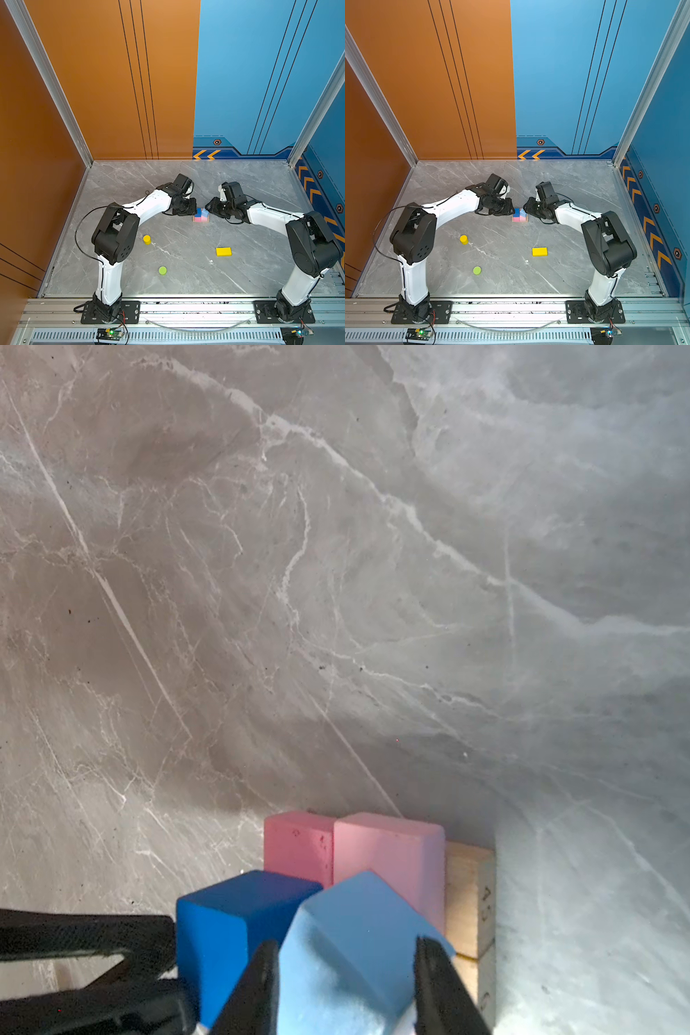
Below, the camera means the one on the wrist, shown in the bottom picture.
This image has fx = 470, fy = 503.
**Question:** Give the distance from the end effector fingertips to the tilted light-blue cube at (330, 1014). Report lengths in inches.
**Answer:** Roughly 0.5 inches.

